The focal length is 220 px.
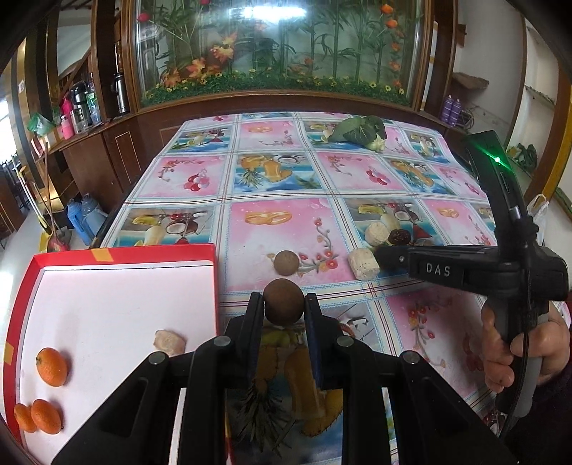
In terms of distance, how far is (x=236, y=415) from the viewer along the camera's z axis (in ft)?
0.381

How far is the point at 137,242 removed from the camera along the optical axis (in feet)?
0.705

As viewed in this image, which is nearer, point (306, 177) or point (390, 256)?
point (390, 256)

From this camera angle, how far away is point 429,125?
3.550 feet

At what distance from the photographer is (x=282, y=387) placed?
133 mm

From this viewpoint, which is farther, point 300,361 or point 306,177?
point 306,177

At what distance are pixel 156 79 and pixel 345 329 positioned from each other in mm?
1483

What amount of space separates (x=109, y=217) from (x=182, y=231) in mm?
131

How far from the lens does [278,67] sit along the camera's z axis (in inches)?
38.03

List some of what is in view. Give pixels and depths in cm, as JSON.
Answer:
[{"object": "bench", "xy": [286, 171], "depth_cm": 33.0}, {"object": "white floor", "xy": [107, 307], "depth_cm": 14.8}]

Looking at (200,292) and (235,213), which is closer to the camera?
(200,292)

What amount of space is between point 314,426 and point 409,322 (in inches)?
4.78

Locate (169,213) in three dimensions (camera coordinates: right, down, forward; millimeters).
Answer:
(-145, -36, 254)

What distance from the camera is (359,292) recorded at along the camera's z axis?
19.1 cm

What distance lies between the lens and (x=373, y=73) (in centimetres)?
100.2

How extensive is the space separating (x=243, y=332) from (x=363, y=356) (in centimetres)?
4.7

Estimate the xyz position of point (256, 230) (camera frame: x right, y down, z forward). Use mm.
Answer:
(-30, -13, 240)

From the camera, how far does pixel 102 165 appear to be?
3.148ft
